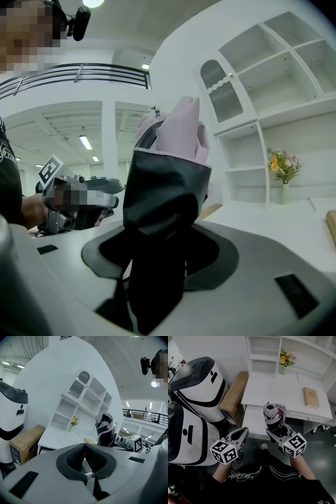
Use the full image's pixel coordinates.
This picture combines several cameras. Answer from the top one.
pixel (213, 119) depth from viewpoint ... 66 cm
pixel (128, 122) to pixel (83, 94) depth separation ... 146 cm
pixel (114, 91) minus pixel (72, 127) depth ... -48 cm
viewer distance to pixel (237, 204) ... 62 cm
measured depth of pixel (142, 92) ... 170 cm
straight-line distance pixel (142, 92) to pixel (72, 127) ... 211 cm
